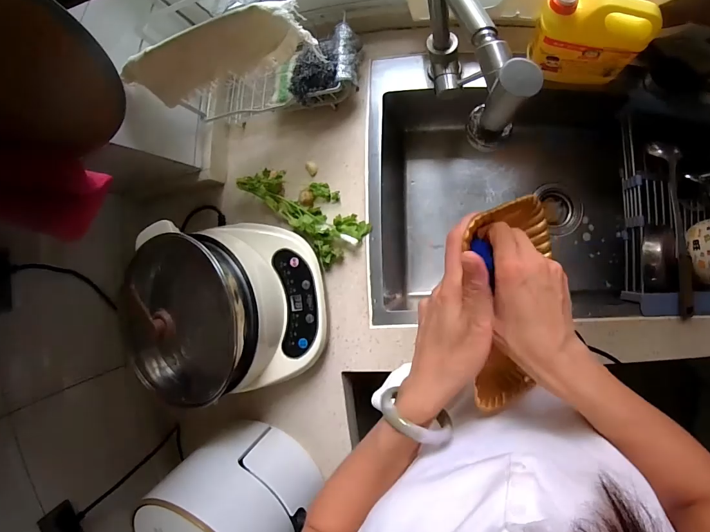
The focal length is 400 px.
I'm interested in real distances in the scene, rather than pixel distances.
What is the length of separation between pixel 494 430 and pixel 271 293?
0.379 m

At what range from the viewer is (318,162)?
63.5cm

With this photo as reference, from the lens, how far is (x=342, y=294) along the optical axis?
0.626 meters

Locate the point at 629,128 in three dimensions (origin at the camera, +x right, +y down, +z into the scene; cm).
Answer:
(44.3, -25.8, 53.2)

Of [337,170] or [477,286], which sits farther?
[337,170]

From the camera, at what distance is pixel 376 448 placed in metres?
0.319

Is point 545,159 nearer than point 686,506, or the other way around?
point 686,506

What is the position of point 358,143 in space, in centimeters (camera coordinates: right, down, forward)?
(-0.3, -19.6, 62.3)

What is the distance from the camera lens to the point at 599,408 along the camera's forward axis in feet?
0.820

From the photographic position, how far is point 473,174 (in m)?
0.775

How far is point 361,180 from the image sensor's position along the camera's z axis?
0.618 meters

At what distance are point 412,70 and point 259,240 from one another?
360 millimetres

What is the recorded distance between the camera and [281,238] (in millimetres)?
603

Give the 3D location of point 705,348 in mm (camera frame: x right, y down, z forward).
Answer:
(599, 130, 477)

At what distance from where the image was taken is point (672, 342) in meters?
0.492

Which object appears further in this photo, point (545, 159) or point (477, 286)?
point (545, 159)

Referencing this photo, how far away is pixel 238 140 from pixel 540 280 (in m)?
0.589

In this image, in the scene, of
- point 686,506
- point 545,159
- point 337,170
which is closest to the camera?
point 686,506

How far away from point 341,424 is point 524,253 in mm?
468

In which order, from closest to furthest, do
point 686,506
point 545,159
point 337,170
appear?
point 686,506 → point 337,170 → point 545,159

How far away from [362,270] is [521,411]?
34.1 cm

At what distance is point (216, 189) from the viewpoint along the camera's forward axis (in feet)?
2.153

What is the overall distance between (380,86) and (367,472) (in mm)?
559
